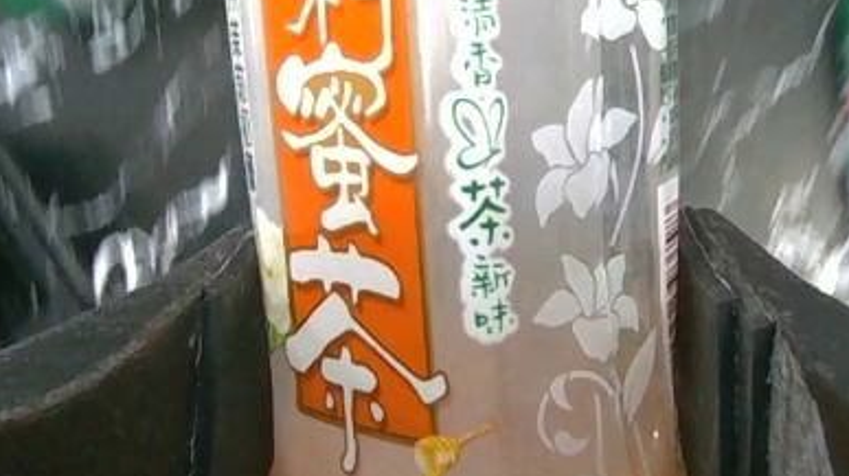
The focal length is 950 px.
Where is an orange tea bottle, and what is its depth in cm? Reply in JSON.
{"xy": [453, 84], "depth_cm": 9.2}
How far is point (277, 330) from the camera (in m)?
0.104
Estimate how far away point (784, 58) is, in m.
0.426
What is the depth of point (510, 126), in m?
0.093
